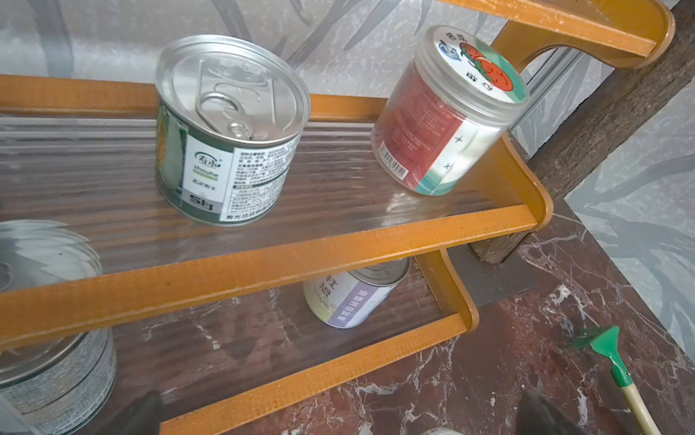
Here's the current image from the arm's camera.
### Looking at this photo, what's the depth of the point at (353, 427), in inches? Reply in plain English.
I'd say 12.8 inches.

### The low can at (27, 391) and the point at (521, 239): distance, in inches? Reply in plain English.
Straight line: 19.2 inches.

### From the camera, how far is the point at (503, 74), in inches? Reply in plain English.
10.1 inches from the camera.

### Of the two, the point at (224, 406) and the point at (194, 137), which one is farther back? Reply in plain English.
The point at (224, 406) is more distant.

### Can you see whether the low can at (27, 391) or the point at (341, 317) is farther from the camera? Reply in plain English.
Farther: the point at (341, 317)

### Looking at this photo, is the point at (521, 239) or the point at (649, 203) farther from where the picture was taken? Reply in plain English.
The point at (649, 203) lies farther out.

### how far the point at (503, 74) from the point at (224, 406)
Answer in inches. Reply in plain English.
About 11.9 inches.

